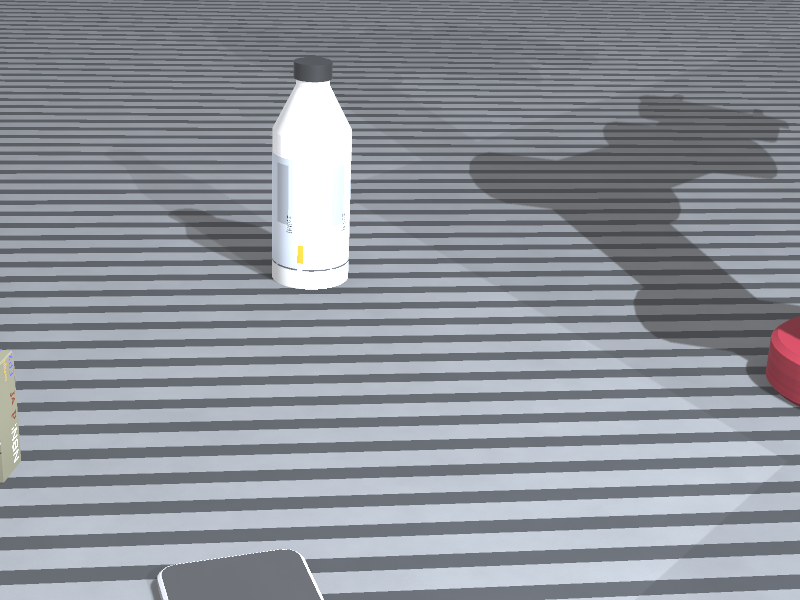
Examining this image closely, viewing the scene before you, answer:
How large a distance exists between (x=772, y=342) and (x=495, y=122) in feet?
2.338

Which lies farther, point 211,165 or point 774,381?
point 211,165

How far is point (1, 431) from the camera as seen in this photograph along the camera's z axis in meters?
0.778

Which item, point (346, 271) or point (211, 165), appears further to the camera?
point (211, 165)

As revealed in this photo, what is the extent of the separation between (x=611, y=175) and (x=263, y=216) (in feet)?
1.264

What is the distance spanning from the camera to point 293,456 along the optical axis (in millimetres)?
832

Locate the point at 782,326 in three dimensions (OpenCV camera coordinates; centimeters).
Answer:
(26.9, 1.9, 96.2)

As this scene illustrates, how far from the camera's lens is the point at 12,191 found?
1.290m

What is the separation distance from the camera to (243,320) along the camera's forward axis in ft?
3.359

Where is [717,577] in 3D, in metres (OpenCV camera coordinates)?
(0.169, 0.147, 0.726)

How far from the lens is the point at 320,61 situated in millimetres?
1050

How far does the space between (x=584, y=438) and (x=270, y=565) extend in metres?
0.250

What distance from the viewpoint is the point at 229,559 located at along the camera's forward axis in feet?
2.327

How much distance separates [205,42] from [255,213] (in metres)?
0.774

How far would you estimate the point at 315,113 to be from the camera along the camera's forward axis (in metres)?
1.044

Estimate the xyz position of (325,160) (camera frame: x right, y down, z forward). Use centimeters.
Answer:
(-5.7, -10.7, 105.0)

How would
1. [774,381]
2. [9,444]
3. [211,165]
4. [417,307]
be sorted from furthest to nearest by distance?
[211,165], [417,307], [774,381], [9,444]

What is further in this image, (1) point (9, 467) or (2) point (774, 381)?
(2) point (774, 381)

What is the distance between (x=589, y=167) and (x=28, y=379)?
716mm

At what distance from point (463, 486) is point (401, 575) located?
0.336 ft

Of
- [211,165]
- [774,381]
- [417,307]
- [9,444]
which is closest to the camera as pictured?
[9,444]

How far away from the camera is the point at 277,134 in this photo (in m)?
1.054

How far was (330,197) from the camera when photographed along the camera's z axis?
106.3 cm
